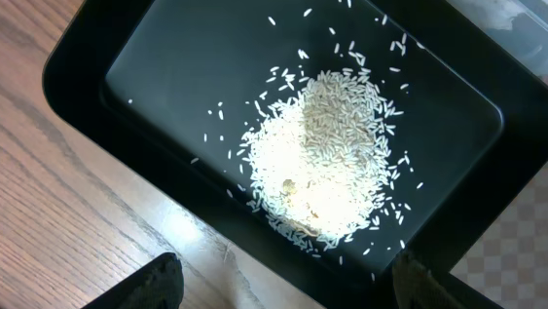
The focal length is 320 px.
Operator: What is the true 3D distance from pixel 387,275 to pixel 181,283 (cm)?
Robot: Approx. 18.3 cm.
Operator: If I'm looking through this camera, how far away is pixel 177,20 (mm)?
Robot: Approx. 219 mm.
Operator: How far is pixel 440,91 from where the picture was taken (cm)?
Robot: Approx. 21.5 cm.
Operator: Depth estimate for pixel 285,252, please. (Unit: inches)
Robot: Approx. 8.9 in.
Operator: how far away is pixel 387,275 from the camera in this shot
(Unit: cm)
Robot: Approx. 23.3 cm.
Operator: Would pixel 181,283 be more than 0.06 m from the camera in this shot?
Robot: Yes.
